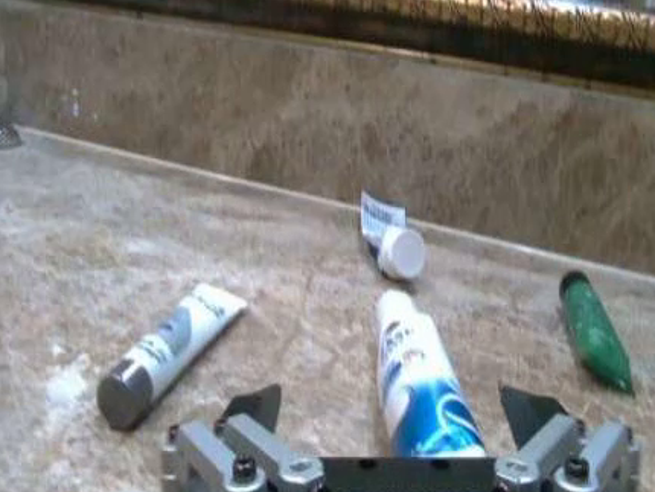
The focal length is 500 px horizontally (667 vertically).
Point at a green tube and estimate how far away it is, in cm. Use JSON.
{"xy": [594, 338], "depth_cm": 32.0}
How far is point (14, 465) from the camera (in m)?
0.211
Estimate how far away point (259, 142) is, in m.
0.556
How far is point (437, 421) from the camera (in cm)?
20.5
